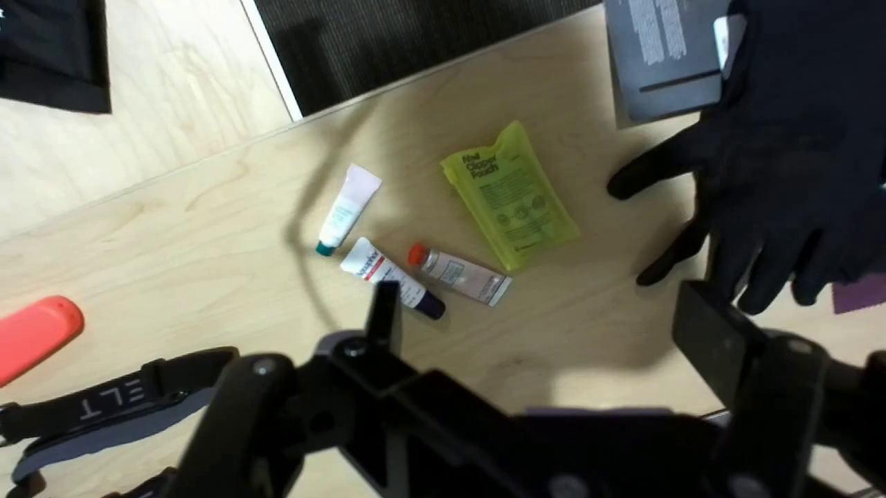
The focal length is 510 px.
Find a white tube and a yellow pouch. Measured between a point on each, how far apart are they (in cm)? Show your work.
White tube: at (350, 207), depth ≈ 36.0 cm
Yellow pouch: at (513, 197), depth ≈ 35.8 cm
Gap in the image plane ≈ 11.5 cm
Depth gap = 36.0 − 35.8 = 0.2 cm
Straight-line distance = √(gap in the image plane² + depth gap²) = √(11.5² + 0.2²) = 11.5 cm
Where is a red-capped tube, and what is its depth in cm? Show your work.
Position in the image: (461, 274)
Edge pixels: (409, 256), (504, 293)
Span in pixels = √((504 − 409)² + (293 − 256)²) = 102 px
Real span ≈ 8.0 cm
Distance from the camera = focal length × real span ÷ span in pixels = 510 × 8.0 ÷ 102 = 40.0 cm
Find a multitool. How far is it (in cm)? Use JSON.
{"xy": [39, 333], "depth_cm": 38.6}
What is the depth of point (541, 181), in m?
0.356
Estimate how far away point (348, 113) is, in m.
0.343
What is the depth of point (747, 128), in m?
0.317
